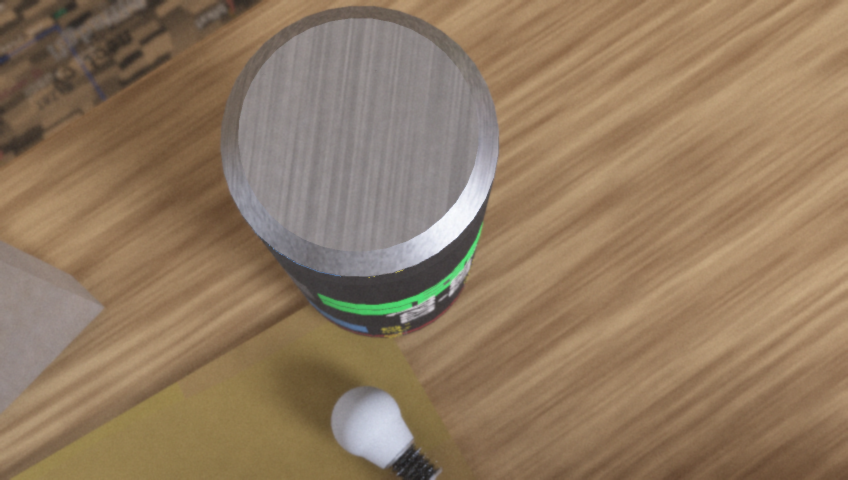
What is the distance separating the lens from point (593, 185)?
36.5cm

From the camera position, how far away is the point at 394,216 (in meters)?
0.224

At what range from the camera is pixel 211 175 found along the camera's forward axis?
1.201 feet

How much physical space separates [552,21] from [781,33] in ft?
0.231

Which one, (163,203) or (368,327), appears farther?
(163,203)

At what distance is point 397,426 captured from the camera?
0.335 metres

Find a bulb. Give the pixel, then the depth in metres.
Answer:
[379,433], 0.332 metres

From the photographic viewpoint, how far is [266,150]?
0.743 feet

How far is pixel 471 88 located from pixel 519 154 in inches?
5.49

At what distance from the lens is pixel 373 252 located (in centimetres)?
22.4

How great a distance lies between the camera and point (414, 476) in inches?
13.12

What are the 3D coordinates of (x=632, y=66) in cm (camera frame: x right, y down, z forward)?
(6.4, -5.3, 37.2)

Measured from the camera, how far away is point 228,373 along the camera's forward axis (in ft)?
1.158

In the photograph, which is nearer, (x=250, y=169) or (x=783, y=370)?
(x=250, y=169)

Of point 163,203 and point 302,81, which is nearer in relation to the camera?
point 302,81

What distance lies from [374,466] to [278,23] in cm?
13.7

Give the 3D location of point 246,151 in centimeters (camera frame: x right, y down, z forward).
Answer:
(-3.3, -1.6, 22.7)

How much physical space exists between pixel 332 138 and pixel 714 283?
0.172m
